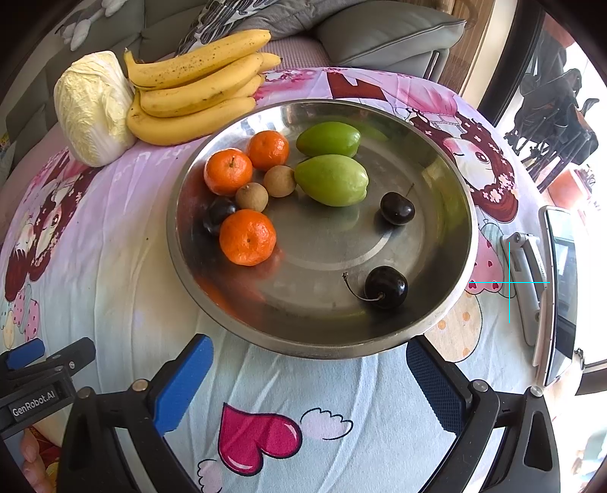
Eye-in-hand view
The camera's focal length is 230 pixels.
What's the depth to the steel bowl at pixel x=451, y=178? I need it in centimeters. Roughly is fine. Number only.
16

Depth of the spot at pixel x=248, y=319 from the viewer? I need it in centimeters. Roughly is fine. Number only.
12

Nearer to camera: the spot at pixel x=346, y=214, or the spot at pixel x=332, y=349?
spot at pixel x=332, y=349

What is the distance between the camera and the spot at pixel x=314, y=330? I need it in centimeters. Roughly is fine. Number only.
13

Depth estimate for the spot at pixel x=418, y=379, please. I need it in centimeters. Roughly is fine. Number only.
9

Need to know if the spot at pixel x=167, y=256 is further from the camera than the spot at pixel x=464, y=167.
no

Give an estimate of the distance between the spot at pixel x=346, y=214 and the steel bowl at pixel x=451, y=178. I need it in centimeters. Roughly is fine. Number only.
10

